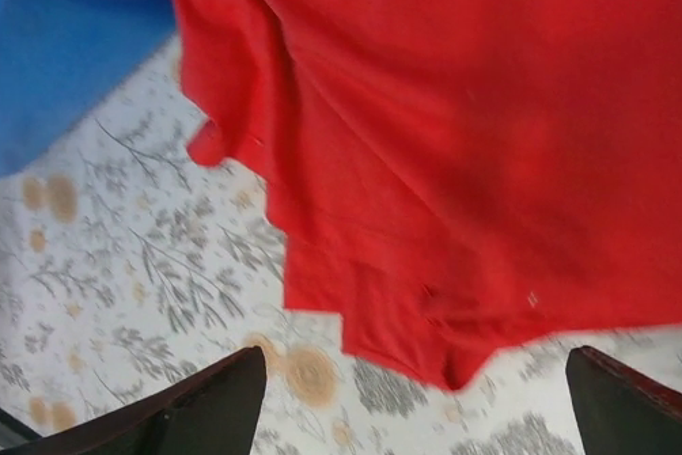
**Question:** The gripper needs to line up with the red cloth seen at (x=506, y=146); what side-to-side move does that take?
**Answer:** right 4 cm

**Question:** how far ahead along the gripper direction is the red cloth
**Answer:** about 11 cm

